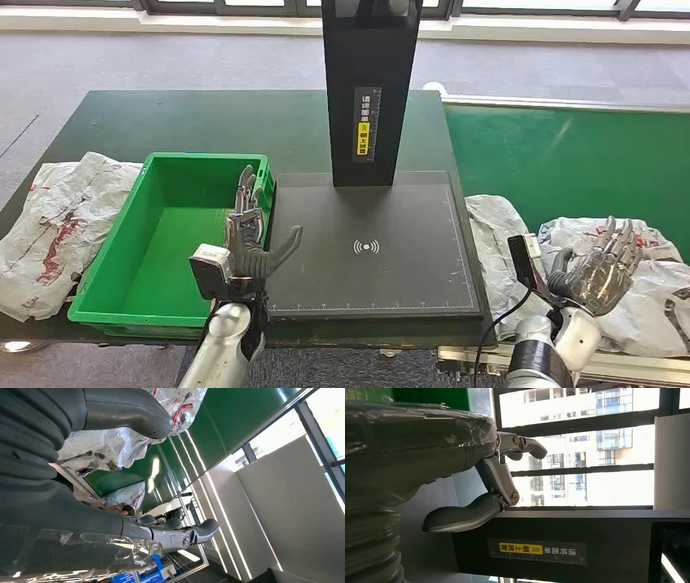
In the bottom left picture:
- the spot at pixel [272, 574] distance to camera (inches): 89.6
